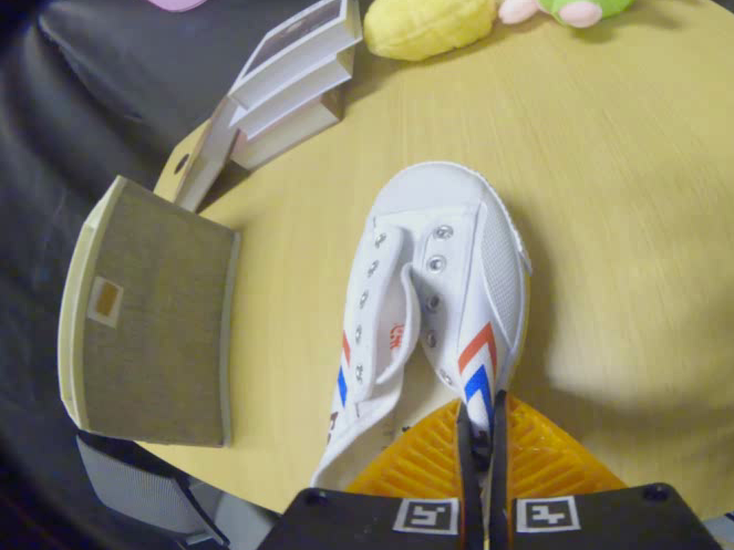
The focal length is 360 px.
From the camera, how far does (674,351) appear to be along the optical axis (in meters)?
0.144

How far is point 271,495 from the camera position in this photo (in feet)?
1.001

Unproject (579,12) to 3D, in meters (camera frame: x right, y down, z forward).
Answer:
(0.168, -0.288, 0.209)

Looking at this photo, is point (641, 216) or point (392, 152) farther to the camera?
point (392, 152)

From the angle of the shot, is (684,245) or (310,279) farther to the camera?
(310,279)

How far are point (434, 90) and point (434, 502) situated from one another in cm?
38.9

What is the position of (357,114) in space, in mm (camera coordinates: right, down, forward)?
(-24, -211, 389)

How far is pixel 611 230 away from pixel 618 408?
5.04 inches

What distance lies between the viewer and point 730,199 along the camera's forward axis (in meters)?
0.137

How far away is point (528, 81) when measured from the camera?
0.867 ft

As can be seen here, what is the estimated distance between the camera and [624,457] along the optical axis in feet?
0.473

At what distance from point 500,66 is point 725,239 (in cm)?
28.4

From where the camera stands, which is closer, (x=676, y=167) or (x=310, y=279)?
(x=676, y=167)

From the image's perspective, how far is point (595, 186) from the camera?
0.658ft

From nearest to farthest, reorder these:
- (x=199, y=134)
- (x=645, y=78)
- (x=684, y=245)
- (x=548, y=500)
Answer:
1. (x=548, y=500)
2. (x=684, y=245)
3. (x=645, y=78)
4. (x=199, y=134)

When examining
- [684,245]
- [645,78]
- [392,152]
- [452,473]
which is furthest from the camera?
[392,152]

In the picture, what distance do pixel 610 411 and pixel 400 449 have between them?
136 millimetres

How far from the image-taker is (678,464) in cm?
12.2

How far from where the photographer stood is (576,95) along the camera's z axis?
0.754ft

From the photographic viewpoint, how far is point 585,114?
0.720 feet

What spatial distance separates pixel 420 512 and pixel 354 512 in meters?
0.016

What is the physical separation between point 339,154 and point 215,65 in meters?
0.734

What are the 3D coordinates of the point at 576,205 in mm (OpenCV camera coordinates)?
(135, -54, 206)
